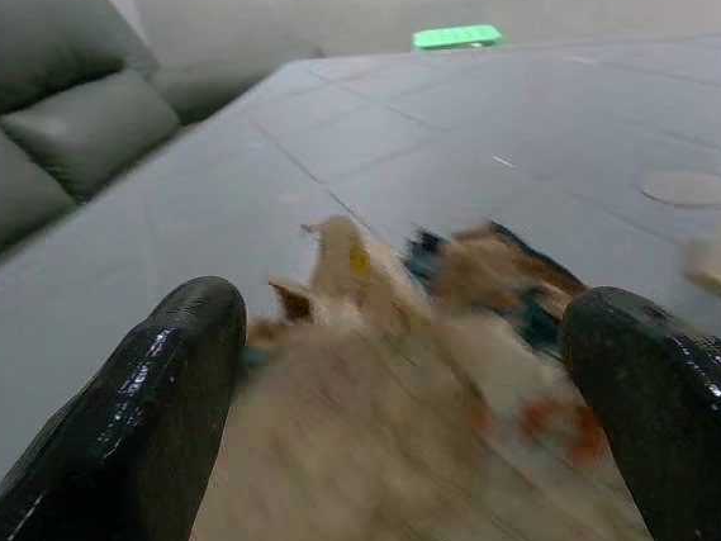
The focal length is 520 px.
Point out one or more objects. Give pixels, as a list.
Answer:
- wad [446, 341]

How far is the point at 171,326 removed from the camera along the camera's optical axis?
76mm

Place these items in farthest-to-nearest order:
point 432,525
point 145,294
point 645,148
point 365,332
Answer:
point 645,148 → point 145,294 → point 365,332 → point 432,525

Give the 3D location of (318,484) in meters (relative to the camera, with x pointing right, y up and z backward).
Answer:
(-0.009, -0.048, -0.116)

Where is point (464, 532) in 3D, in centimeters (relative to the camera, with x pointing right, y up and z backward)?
(2.1, -5.4, -10.6)

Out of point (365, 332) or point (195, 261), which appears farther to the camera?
point (195, 261)

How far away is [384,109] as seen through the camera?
482 mm

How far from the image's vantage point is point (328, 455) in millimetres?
120

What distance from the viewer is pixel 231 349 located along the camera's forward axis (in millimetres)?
92

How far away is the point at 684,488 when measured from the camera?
0.226ft

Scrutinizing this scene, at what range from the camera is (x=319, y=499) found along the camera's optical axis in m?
0.114

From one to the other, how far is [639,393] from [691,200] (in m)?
0.220

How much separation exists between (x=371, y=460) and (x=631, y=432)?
0.187 feet

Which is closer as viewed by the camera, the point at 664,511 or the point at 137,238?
the point at 664,511

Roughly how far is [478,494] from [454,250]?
0.236 ft

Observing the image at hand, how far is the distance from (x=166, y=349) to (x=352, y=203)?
0.790ft

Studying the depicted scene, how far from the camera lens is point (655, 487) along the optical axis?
0.245 feet

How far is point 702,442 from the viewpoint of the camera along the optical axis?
0.065m
